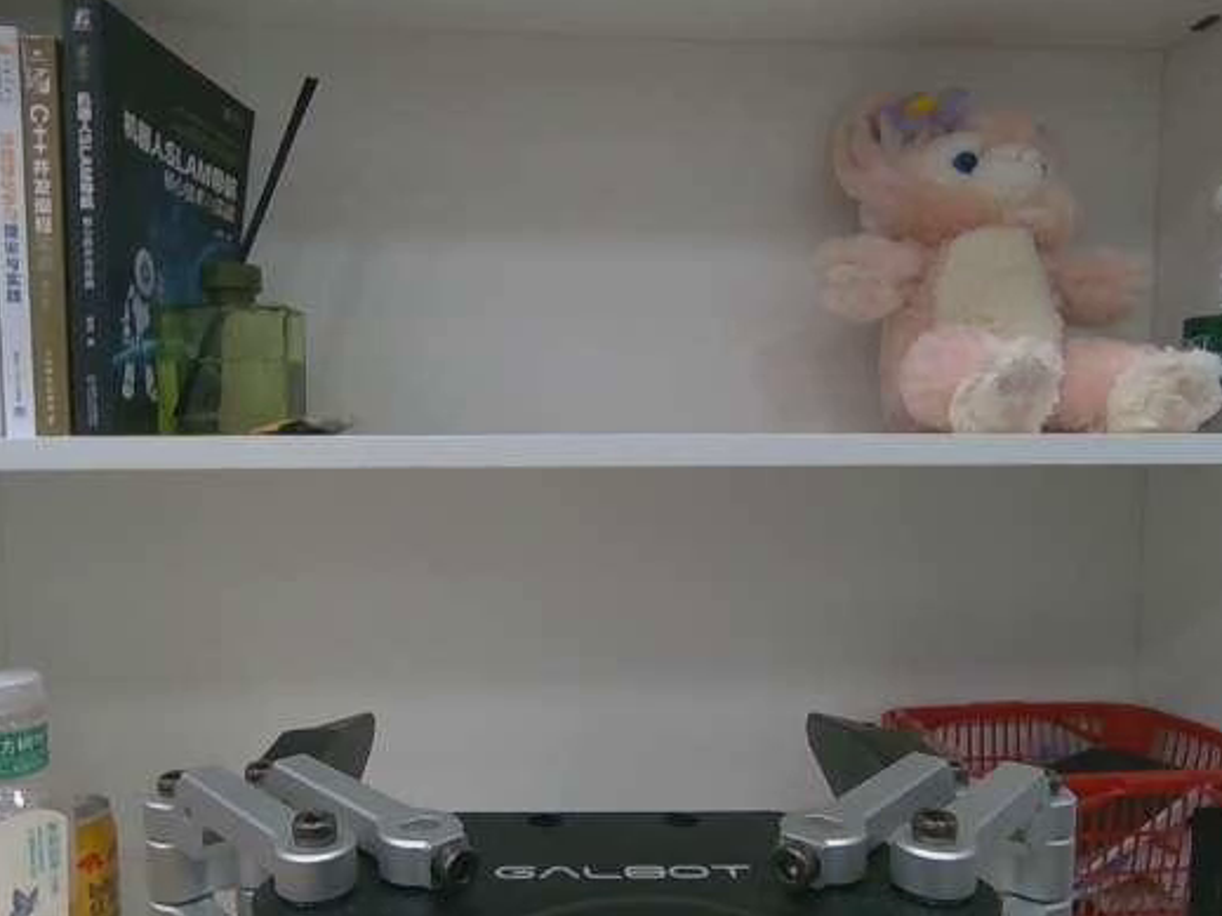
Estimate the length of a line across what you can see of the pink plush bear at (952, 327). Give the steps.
True size ≈ 18.9 cm
Opposite edges: (881, 383), (1072, 234)
Size in the image = √((1072 - 881)² + (383 - 234)²) = 242 px
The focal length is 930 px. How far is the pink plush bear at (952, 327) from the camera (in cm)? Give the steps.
Distance from the camera = focal length × true size / size in the image = 930 × 18.9 / 242 = 72.6 cm
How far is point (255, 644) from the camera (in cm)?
76.4
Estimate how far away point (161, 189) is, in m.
0.615
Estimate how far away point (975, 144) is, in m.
0.677
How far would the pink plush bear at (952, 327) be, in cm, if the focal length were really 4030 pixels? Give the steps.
Distance from the camera = focal length × true size / size in the image = 4030 × 18.9 / 242 = 314.7 cm
